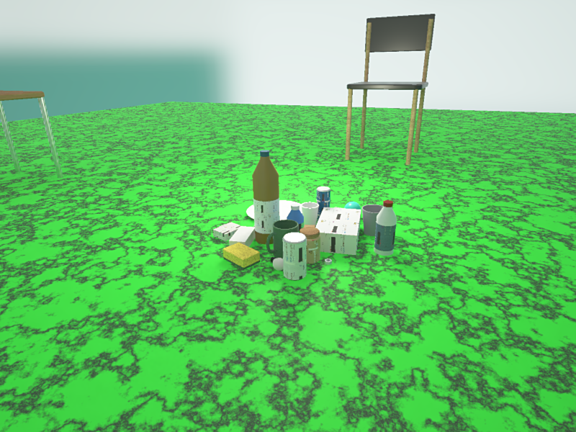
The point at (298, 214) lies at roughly 1.2m from the camera.
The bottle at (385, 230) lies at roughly 1.1m from the camera.
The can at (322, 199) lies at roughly 1.4m from the camera.
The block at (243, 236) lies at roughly 1.2m from the camera.
